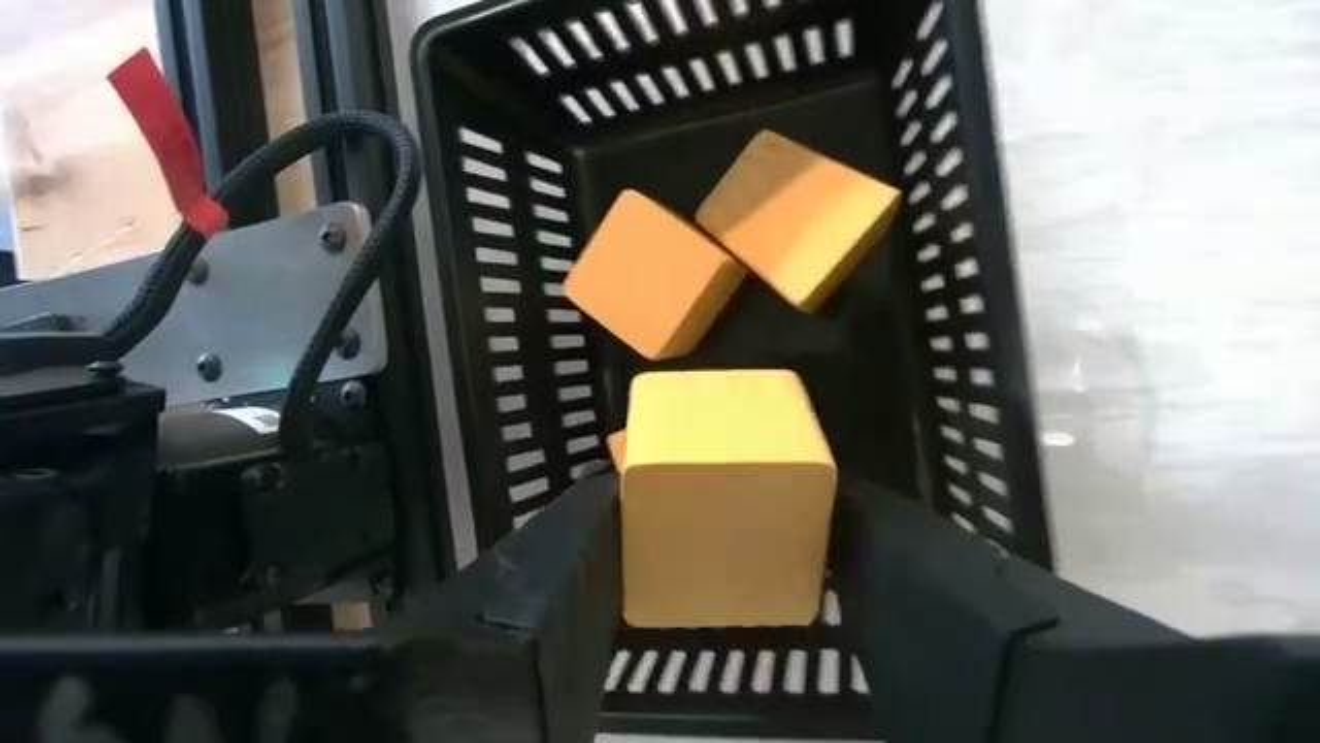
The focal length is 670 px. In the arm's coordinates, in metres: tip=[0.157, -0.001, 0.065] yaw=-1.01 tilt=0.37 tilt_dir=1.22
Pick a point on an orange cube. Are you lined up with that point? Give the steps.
Orange cube: pixel (727, 496)
Spot straight below the gripper: (727, 493)
Gap right in the image ~ 0.002 m
Gap up in the image ~ 0.003 m
Image right, in the arm's axes = (cos(yaw), sin(yaw)) = (cos(-1.01), sin(-1.01)) = (0.532, -0.847)
Image up, in the arm's axes = (-sin(yaw), cos(yaw)) = (0.847, 0.532)
Move = gap right * image right + gap up * image up = 0.002 * (0.532, -0.847) + 0.003 * (0.847, 0.532) = (0.004, 0.000) m
New position = tip + move = (0.157, -0.001) + (0.004, 0.000) = (0.161, -0.001) m
Distance to move = sqrt(0.004**2 + 0.000**2) = 0.004 m
Lined up (within 0.02 m)? 0.004 < 0.02, so yes
